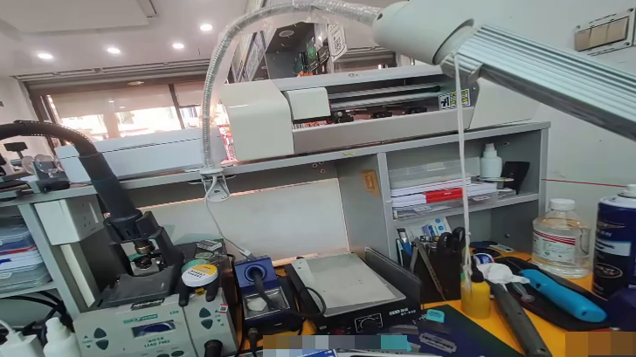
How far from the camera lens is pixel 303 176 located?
630 millimetres

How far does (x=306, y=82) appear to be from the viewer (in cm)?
42.9

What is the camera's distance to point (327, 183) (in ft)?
2.122

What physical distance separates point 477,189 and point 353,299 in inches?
13.04

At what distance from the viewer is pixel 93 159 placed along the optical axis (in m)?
0.302

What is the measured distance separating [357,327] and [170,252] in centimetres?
30.9

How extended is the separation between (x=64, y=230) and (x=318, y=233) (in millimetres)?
490

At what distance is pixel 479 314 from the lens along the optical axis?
454 millimetres

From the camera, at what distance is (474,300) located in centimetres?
45.1

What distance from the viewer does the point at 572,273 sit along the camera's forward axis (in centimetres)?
58.4

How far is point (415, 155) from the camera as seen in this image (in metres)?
0.561

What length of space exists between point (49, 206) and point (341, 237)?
0.569 metres

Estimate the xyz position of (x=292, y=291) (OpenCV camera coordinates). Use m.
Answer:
(-0.047, 0.262, 0.483)

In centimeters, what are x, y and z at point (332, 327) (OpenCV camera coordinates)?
(1.8, 27.9, 39.9)

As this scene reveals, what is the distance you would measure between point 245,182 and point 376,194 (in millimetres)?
275

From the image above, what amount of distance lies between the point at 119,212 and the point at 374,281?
0.420 meters

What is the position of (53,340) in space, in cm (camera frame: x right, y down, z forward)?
(-34.3, 28.1, 30.6)

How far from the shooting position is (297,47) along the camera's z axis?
1.883 m
